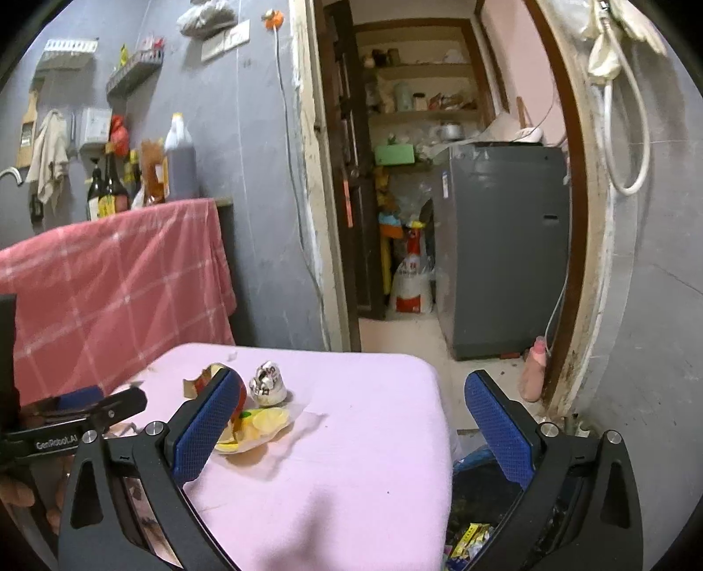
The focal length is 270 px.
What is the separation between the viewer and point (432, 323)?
1.388 m

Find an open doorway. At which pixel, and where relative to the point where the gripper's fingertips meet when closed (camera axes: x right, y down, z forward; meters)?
[421, 219], offset (0.406, -0.448, 1.311)

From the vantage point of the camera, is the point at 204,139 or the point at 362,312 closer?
the point at 204,139

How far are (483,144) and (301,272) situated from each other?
730 millimetres

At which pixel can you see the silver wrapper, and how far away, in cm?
[268, 388], 24.8 cm

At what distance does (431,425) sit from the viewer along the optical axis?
22.1 centimetres

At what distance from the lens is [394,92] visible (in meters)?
1.446

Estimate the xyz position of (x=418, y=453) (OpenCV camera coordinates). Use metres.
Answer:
(0.058, 0.134, 0.193)

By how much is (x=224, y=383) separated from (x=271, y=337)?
26.29 inches

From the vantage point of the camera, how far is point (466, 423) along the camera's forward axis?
737 millimetres

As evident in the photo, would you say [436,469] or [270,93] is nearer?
[436,469]

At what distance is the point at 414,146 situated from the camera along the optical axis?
1.477 m

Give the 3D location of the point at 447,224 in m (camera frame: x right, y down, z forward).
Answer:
(0.385, -0.269, 0.988)

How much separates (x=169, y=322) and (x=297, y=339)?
14.05 inches

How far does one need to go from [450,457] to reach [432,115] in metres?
1.888

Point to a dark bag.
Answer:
(491, 504)

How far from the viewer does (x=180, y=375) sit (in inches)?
13.06

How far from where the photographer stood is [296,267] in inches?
25.24

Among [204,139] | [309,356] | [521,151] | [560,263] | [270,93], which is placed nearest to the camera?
[309,356]

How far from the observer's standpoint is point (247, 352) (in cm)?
38.7
